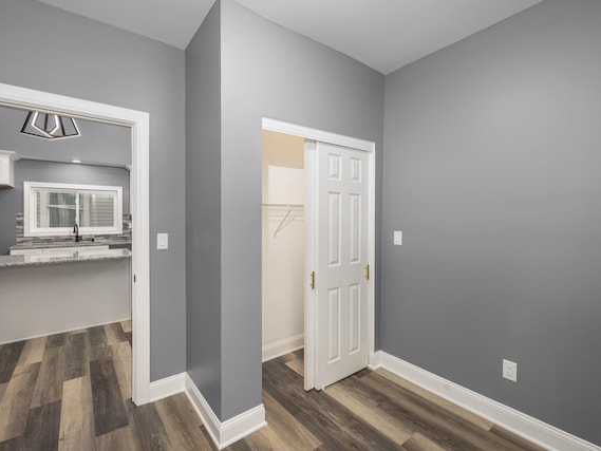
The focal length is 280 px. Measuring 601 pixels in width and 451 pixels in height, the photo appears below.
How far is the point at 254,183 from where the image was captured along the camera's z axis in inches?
76.9

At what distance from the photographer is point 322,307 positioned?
2.39 metres

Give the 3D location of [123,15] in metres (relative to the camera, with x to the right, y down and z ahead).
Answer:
(-1.22, -1.44, 1.94)

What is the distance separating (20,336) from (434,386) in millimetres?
4537

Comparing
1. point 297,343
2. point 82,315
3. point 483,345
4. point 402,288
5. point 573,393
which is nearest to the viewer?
point 573,393

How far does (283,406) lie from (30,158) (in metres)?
4.44

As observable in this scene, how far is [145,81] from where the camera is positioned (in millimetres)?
2163

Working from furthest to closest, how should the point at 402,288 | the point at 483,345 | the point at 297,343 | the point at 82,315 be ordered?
the point at 82,315
the point at 297,343
the point at 402,288
the point at 483,345

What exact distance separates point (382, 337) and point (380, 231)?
106 centimetres

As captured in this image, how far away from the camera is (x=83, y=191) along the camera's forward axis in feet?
13.9

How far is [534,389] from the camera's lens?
186 centimetres

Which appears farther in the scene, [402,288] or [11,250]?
[11,250]

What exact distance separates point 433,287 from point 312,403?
1373 millimetres

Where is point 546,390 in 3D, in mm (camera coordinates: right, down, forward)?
(1588, 1063, 1810)

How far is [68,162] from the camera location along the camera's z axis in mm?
3906

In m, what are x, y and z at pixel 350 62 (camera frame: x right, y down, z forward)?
(0.44, -1.43, 2.47)

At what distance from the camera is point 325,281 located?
2.40 metres

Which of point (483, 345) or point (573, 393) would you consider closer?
point (573, 393)

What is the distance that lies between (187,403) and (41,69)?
254 centimetres

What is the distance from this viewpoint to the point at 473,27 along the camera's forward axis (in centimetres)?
207

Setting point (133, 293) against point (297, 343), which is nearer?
point (133, 293)

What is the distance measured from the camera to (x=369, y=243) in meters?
2.74

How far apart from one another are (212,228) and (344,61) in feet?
5.95
